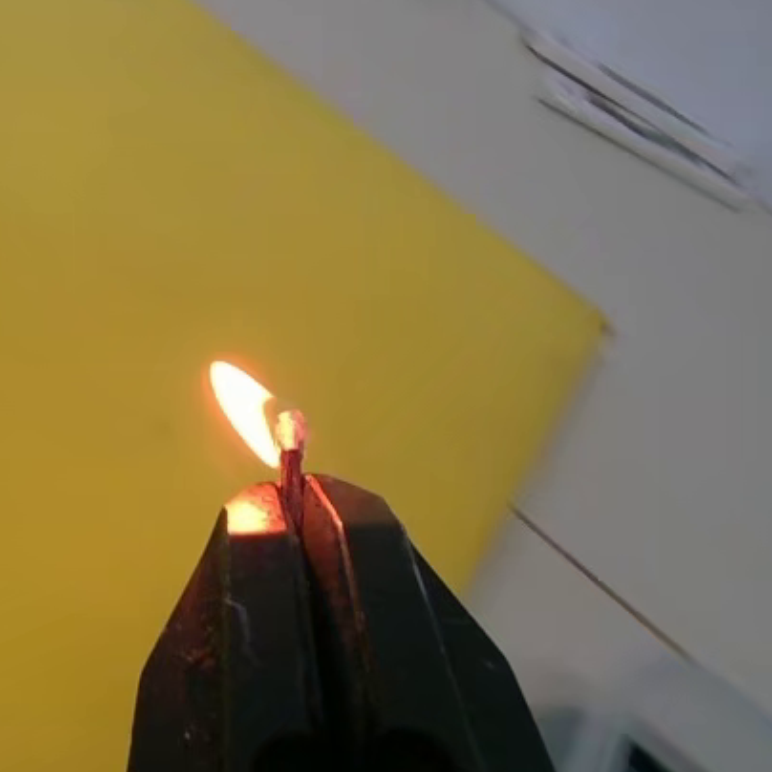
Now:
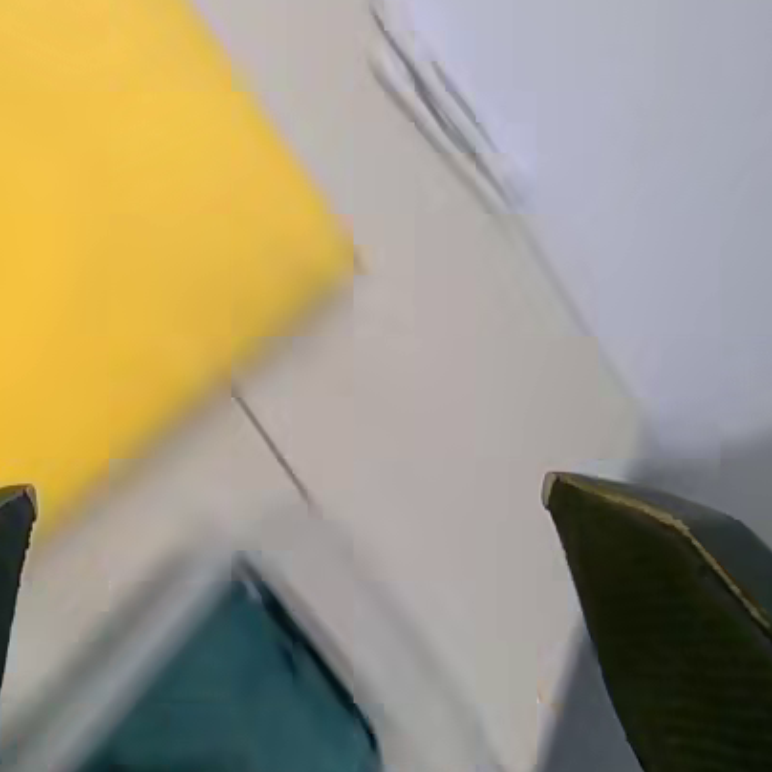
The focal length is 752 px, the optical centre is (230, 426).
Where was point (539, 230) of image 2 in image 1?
out of view
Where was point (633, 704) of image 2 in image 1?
on the gripper
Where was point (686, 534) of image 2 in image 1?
on the gripper
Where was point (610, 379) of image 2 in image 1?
out of view
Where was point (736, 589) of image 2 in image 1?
on the gripper
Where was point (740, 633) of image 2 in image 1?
on the gripper
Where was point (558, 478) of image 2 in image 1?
on the gripper
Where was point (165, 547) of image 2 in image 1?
hidden
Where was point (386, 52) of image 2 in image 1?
[572, 101]
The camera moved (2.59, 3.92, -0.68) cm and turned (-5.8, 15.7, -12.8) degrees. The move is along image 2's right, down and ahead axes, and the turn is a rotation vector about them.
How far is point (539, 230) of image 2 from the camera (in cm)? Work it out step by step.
In image 1: out of view, so can't triangulate
Depth by eye: about 59.8 cm
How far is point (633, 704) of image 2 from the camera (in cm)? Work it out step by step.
In image 1: it moves with the camera, so can't triangulate
Depth by eye: about 8.3 cm
